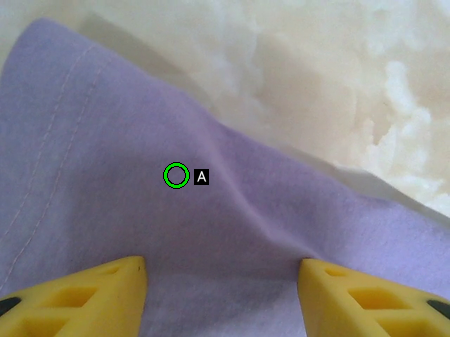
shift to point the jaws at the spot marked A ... left 2 centimetres, up 3 centimetres
